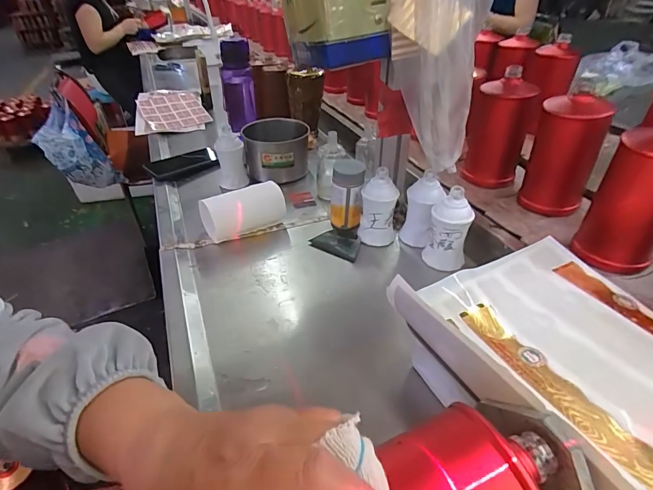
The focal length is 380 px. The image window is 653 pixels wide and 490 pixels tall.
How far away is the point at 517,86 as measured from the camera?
621 mm

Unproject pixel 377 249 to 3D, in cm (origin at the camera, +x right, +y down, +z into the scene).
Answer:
(8.0, 0.7, 61.7)

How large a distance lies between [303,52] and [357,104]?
624 millimetres

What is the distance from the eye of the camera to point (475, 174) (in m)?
0.725

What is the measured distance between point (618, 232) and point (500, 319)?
229 millimetres

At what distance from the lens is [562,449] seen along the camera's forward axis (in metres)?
0.236

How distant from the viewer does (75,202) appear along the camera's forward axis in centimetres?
200.3

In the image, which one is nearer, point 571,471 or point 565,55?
point 571,471

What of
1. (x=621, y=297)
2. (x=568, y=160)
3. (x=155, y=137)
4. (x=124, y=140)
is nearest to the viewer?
(x=621, y=297)

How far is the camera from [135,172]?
1.347 metres

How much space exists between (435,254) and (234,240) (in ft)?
1.043

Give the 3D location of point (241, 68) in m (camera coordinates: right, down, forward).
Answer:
(-0.194, -0.401, 0.859)

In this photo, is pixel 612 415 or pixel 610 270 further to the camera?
pixel 610 270

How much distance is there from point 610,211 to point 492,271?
187 millimetres

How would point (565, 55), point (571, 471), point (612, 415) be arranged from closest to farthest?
point (571, 471), point (612, 415), point (565, 55)

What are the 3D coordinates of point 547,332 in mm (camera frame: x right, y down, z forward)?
(223, 90, 401)

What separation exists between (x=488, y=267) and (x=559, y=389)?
0.496 feet

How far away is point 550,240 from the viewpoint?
503 mm

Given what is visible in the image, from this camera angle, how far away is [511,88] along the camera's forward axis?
62.2 centimetres

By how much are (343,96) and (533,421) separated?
3.465 ft

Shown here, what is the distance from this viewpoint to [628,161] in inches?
18.25

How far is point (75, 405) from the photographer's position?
22.4 centimetres

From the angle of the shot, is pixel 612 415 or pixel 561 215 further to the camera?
pixel 561 215
